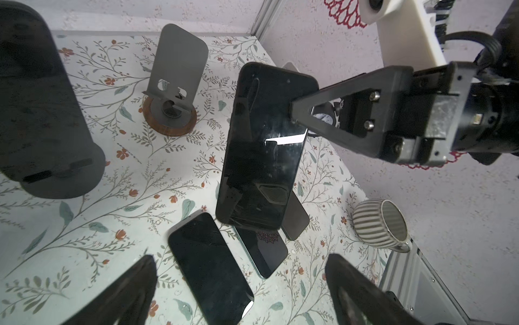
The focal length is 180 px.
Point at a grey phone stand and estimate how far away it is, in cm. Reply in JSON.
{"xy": [177, 73], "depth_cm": 27.0}
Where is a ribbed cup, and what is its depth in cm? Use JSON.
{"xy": [379, 222], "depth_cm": 38.5}
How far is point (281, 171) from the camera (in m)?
0.17
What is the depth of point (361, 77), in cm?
14.1
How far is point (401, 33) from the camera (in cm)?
14.9
